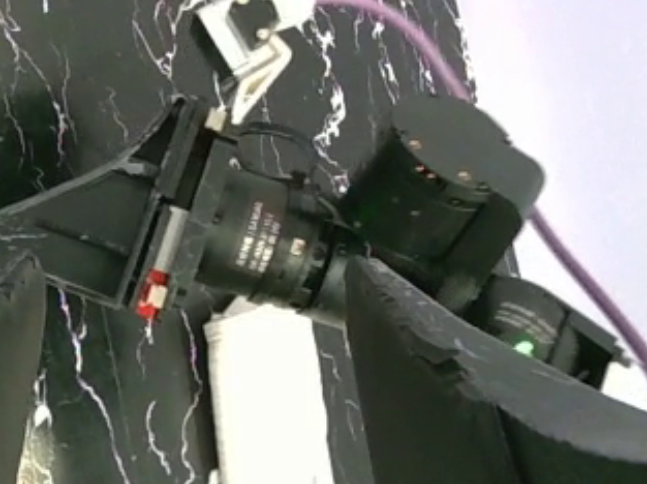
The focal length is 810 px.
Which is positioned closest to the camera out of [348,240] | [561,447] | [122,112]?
[561,447]

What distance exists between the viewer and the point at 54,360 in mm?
391

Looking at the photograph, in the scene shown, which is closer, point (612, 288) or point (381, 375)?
point (381, 375)

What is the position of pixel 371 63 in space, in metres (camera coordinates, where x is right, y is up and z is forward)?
(0.038, 0.148, 0.670)

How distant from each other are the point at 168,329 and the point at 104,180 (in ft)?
0.426

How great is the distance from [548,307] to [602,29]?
1.624 feet

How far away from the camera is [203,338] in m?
0.476

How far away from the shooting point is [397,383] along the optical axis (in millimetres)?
116

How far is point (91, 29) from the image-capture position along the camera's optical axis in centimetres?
43.3

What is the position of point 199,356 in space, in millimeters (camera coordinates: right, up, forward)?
(-73, -66, 471)

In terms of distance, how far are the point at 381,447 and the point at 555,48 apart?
76.3cm

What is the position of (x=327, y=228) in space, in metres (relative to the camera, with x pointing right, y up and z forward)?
(0.001, 0.006, 0.367)

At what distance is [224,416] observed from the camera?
463 mm

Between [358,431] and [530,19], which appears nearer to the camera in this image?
[358,431]

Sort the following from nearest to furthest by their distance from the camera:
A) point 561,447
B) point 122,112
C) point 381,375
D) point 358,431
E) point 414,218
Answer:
point 561,447, point 381,375, point 414,218, point 122,112, point 358,431

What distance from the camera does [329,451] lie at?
21.98 inches

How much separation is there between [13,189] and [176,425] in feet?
0.528

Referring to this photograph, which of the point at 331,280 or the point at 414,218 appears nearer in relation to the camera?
the point at 414,218

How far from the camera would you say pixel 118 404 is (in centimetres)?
42.1

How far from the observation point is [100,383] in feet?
1.352

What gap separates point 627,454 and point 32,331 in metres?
0.099

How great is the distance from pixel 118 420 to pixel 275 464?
101mm

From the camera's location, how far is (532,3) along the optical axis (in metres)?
0.824
